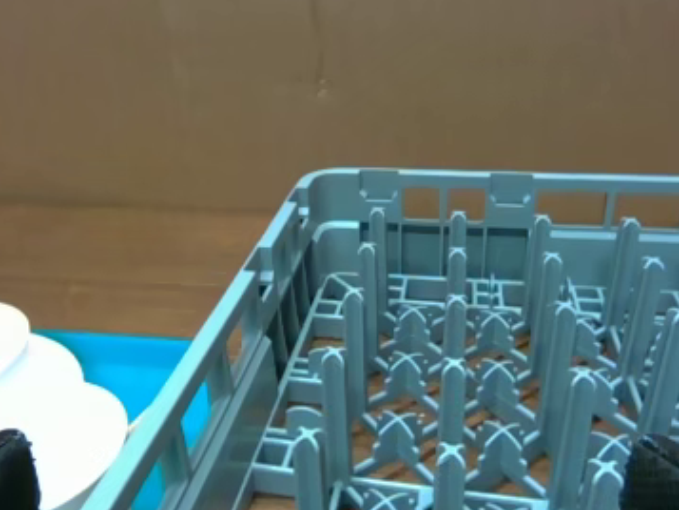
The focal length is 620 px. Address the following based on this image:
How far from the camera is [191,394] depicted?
0.825ft

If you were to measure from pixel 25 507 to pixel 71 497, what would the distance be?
0.459 feet

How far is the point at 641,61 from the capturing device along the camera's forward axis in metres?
0.52

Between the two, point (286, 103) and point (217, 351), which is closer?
point (217, 351)

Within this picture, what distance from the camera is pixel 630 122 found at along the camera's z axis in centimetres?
54.4

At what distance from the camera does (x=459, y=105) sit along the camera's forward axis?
56.5 cm

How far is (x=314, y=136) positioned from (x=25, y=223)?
331 millimetres

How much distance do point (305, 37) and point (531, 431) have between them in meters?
0.39

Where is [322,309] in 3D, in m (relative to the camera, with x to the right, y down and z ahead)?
(-0.013, 0.039, 0.452)

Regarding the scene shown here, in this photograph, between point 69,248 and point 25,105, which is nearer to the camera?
point 69,248

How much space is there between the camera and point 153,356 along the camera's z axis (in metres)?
0.42

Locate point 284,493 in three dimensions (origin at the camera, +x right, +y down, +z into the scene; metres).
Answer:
(-0.029, 0.125, 0.325)

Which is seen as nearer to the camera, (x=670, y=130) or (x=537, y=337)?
(x=537, y=337)

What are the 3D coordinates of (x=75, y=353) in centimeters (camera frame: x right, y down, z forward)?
(-18.6, 6.9, 43.1)

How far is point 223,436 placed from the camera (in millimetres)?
281

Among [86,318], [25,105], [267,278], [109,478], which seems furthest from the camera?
[25,105]

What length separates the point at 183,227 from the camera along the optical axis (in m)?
0.63

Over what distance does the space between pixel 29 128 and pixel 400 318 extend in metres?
0.49

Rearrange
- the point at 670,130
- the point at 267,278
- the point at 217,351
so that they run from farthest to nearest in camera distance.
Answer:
the point at 670,130, the point at 267,278, the point at 217,351

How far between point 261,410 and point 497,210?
224 millimetres

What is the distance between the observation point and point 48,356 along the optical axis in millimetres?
365

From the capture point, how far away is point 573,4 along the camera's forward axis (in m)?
0.51

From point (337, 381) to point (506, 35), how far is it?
1.251ft
